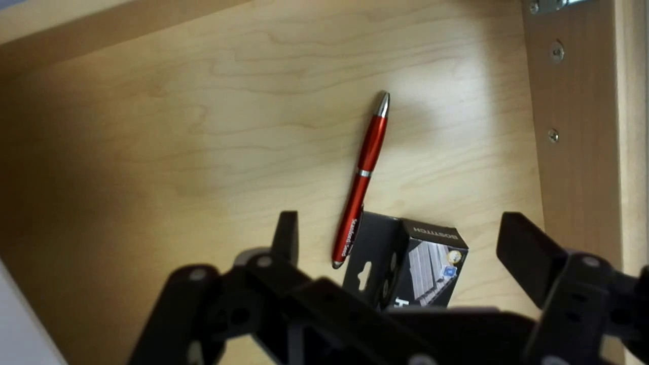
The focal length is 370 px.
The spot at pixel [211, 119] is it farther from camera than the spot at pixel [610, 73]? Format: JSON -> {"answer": true}
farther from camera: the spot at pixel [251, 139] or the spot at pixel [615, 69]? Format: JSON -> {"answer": "spot at pixel [251, 139]"}
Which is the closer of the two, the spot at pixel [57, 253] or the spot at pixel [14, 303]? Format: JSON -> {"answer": "spot at pixel [14, 303]"}
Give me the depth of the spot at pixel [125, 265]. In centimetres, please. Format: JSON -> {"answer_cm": 30.1}
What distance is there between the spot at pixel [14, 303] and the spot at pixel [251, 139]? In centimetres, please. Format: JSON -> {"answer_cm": 15.5}
